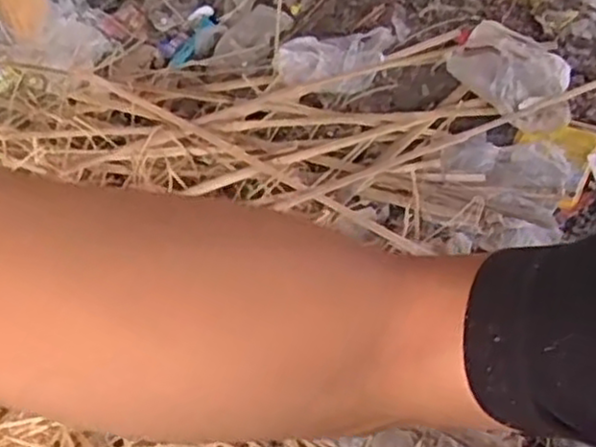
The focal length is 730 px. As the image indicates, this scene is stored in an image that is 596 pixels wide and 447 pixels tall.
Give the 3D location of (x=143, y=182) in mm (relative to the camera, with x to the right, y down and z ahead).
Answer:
(-236, -62, 1175)

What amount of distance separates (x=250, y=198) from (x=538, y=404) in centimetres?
91.4

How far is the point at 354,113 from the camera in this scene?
1177 mm

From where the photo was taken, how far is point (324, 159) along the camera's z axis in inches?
45.00

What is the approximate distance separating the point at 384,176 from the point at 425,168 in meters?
0.065

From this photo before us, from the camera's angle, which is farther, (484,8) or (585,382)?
(484,8)

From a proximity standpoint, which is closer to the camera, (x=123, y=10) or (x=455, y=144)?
(x=455, y=144)

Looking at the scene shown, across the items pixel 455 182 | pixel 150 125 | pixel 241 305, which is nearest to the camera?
pixel 241 305

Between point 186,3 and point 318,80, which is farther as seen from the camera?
point 186,3

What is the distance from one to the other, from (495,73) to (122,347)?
1035mm

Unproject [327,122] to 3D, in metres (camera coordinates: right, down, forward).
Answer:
(0.049, -0.160, 1.172)

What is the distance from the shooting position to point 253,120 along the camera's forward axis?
1.197 metres

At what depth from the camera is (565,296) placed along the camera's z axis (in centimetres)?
24.5

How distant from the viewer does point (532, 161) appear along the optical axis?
3.551ft

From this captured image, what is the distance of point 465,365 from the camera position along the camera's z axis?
10.00 inches

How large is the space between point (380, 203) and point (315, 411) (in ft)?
2.757

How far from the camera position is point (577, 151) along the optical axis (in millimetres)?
1087

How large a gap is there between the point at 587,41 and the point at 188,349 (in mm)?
1192

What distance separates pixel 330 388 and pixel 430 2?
46.11 inches

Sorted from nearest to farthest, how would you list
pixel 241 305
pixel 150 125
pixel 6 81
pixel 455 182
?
pixel 241 305 → pixel 455 182 → pixel 150 125 → pixel 6 81

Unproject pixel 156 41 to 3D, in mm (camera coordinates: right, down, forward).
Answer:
(-256, -334, 1409)

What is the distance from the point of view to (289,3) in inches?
55.07

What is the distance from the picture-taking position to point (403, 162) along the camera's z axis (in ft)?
3.635
